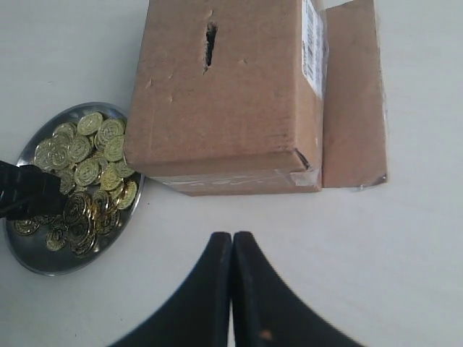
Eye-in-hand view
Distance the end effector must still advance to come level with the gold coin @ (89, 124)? about 325 millimetres
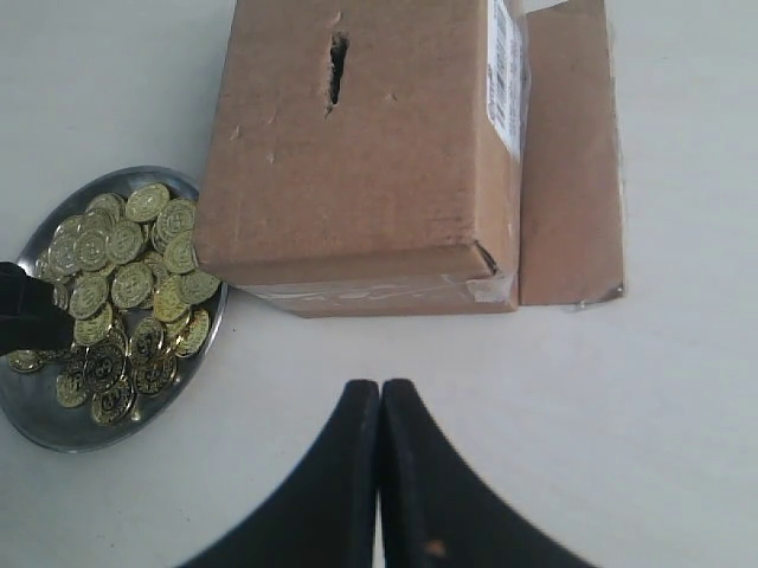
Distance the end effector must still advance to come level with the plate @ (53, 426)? about 234 millimetres
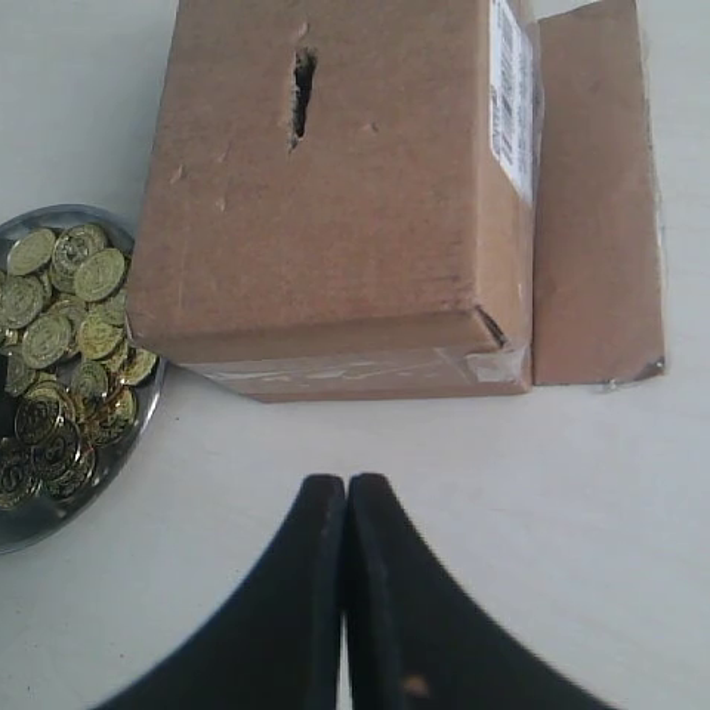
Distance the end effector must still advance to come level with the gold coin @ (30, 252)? about 336 millimetres
